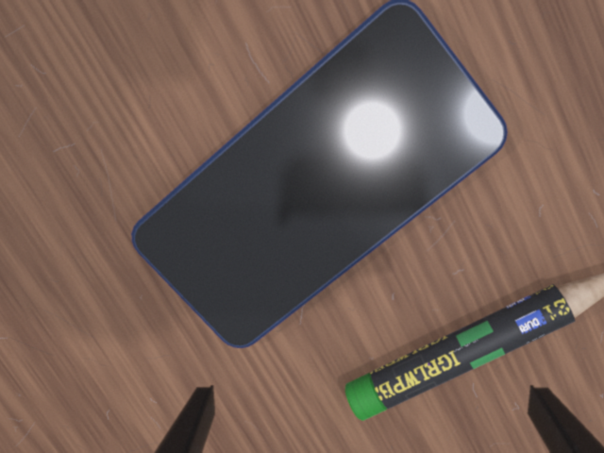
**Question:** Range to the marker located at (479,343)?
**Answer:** around 22 centimetres

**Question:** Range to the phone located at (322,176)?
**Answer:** around 21 centimetres

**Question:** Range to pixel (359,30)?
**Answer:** around 20 centimetres

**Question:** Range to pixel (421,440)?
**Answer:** around 25 centimetres

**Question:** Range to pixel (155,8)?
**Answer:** around 21 centimetres

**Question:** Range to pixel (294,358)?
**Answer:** around 24 centimetres

